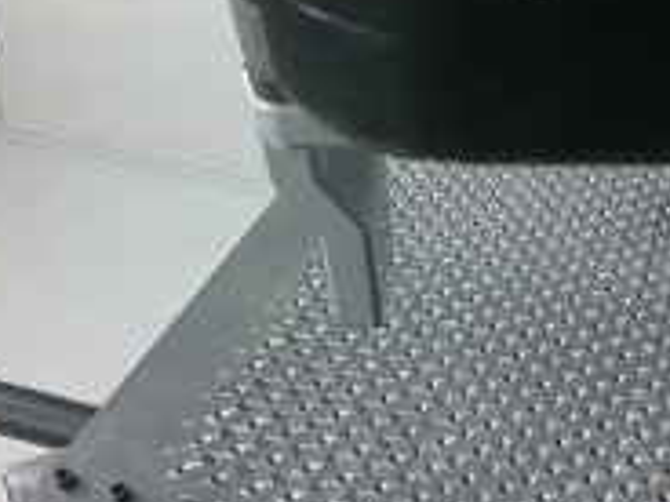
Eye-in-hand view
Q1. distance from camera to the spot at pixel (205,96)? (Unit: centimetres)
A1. The depth is 194.4 centimetres.

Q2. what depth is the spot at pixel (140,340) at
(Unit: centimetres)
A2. It's about 174.6 centimetres away.

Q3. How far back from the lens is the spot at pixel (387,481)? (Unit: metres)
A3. Depth: 0.568 metres.

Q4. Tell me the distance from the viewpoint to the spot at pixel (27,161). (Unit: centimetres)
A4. About 215.0 centimetres from the camera.

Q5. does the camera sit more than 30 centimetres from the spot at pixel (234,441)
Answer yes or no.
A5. yes

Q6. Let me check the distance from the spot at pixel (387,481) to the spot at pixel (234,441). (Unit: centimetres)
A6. It's about 8.5 centimetres.

